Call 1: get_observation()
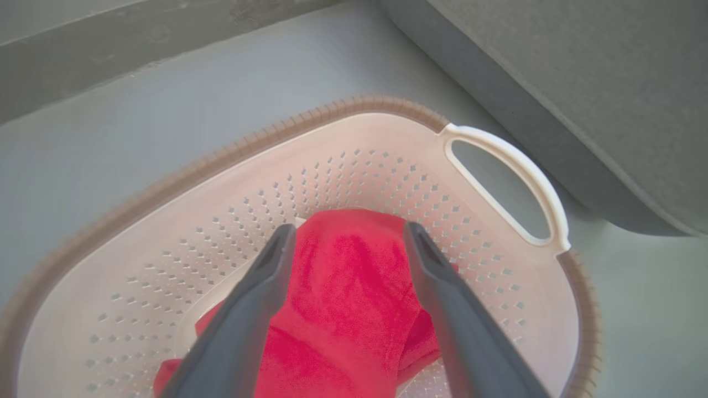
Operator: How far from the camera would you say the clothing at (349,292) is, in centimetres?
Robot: Approximately 21.2 cm.
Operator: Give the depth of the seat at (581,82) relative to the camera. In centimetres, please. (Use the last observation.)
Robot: I'd say 23.8 cm.
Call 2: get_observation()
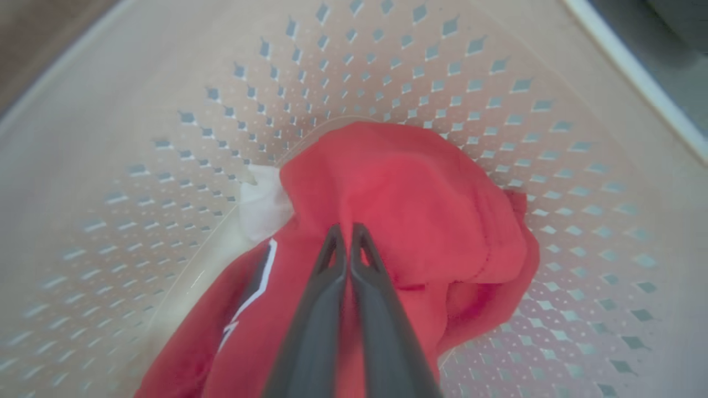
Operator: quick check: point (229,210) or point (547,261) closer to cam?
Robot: The nearer one is point (547,261).
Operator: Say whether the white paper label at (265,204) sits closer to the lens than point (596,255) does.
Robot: no
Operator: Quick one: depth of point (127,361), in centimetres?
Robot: Roughly 16.3 cm from the viewpoint.
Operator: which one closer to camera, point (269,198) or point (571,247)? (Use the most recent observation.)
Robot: Point (571,247).
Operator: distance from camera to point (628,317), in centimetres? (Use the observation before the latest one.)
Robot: I'd say 34.8 cm.
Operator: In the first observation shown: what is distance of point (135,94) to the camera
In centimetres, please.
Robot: That's 34.0 cm.
